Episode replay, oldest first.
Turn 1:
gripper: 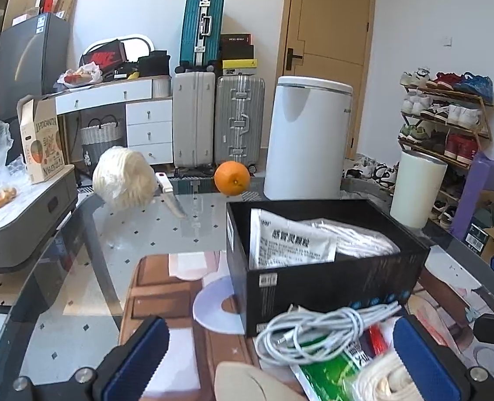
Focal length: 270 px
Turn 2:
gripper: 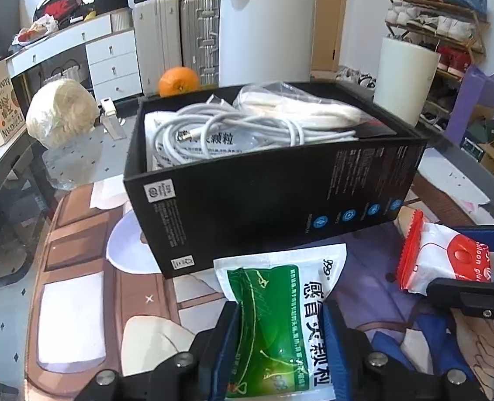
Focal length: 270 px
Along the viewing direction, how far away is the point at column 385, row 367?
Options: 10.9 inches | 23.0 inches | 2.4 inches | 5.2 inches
2.4 inches
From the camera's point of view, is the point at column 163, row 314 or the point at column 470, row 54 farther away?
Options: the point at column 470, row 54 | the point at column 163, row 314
the point at column 470, row 54
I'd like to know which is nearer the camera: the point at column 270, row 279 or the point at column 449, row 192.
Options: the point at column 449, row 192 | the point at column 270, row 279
the point at column 270, row 279
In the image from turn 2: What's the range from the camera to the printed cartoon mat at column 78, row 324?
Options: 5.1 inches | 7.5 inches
5.1 inches
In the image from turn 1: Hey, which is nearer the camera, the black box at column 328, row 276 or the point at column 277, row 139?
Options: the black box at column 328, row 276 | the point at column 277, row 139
the black box at column 328, row 276
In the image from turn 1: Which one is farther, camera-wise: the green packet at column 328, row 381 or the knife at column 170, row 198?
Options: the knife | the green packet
the knife
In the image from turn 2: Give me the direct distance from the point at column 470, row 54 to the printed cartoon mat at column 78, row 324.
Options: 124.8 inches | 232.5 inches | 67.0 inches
67.0 inches
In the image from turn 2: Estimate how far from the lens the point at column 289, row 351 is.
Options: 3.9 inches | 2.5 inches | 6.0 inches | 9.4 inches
3.9 inches
